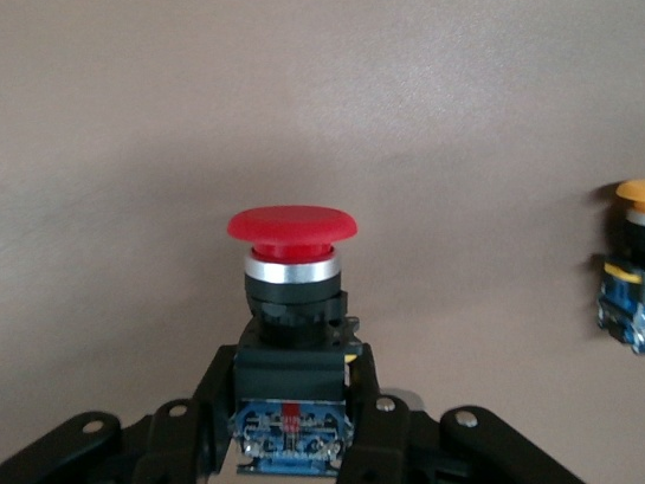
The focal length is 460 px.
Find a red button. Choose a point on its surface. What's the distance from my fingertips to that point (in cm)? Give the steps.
Where the fingertips would meet: at (293, 368), depth ≈ 16.4 cm
Red button: at (288, 234), depth ≈ 13.4 cm
Ahead = object depth − fingertip depth = 13.4 − 16.4 = -3.0 cm
Right of the fingertips ≈ 0.1 cm
Down from the fingertips ≈ -5.0 cm
Distance = √(ahead² + right² + down²) = √((-3.0)² + 0.1² + (-5.0)²) = 5.8 cm
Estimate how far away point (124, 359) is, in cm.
22.9
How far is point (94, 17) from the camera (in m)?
0.206
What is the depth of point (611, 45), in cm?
21.6
